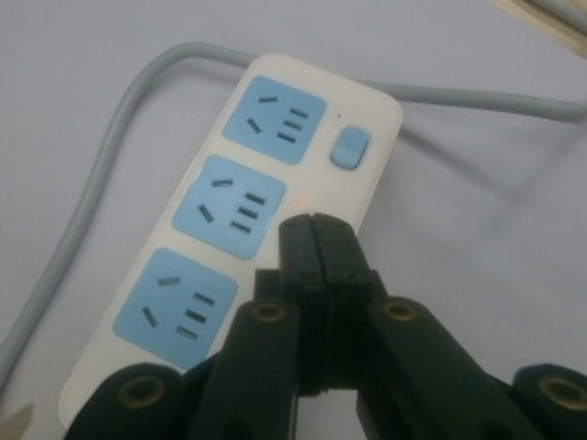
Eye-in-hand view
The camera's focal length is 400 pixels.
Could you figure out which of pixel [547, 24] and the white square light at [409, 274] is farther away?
No white square light visible
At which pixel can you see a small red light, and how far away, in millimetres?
[299, 200], 154 millimeters
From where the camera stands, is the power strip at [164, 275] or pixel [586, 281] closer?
The power strip at [164, 275]
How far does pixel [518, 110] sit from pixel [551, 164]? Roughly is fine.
Around 55 millimeters
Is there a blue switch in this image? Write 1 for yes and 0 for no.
1
